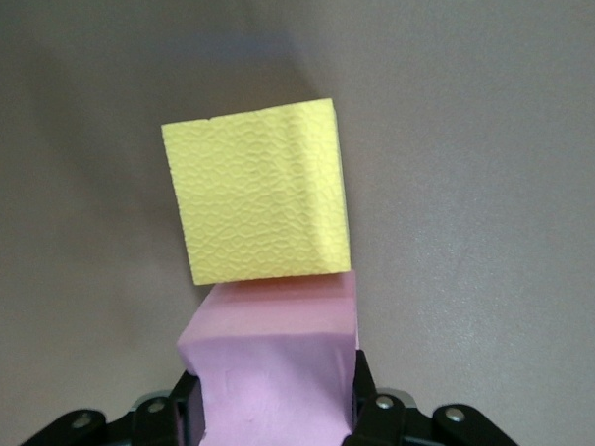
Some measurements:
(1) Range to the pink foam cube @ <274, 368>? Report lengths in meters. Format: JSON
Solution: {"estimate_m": 0.129}
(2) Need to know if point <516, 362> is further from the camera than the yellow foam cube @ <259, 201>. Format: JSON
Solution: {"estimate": true}
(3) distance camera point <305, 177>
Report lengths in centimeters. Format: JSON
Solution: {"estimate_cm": 12.6}
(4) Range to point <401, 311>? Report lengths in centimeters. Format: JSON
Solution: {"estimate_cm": 20.4}
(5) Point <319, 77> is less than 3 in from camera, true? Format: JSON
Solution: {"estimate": false}
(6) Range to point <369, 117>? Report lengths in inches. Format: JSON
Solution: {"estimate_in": 7.2}
